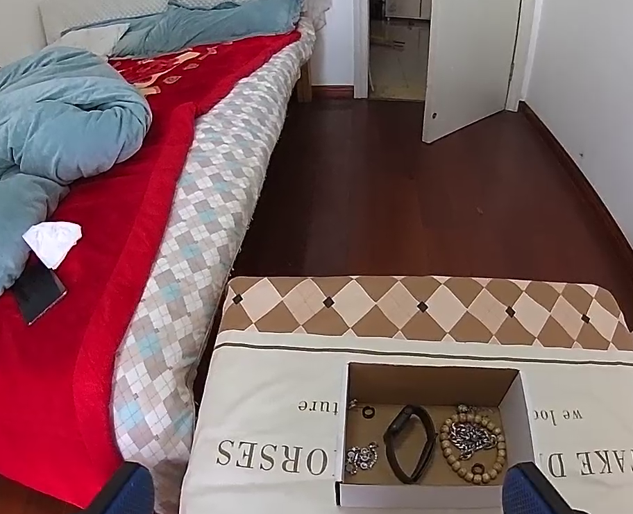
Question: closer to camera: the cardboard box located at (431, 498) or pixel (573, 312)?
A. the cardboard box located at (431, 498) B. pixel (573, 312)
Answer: A. the cardboard box located at (431, 498)

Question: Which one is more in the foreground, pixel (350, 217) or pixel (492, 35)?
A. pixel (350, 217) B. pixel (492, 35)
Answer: A. pixel (350, 217)

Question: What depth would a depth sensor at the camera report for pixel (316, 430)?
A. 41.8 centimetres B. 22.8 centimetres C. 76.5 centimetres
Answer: A. 41.8 centimetres

